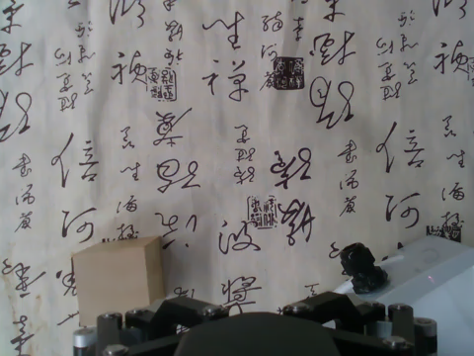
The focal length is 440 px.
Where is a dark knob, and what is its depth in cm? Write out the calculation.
Position in the image: (369, 276)
Edge pixels: (353, 244), (374, 290)
Apparent size = sqrt((374 - 353)^2 + (290 - 244)^2) = 51 px
Actual size: about 3.8 cm
Depth = focal length * actual size / apparent size = 440 * 3.8 / 51 = 32.8 cm
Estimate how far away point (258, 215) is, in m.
0.42
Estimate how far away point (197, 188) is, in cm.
41.8
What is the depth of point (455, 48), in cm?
42.6
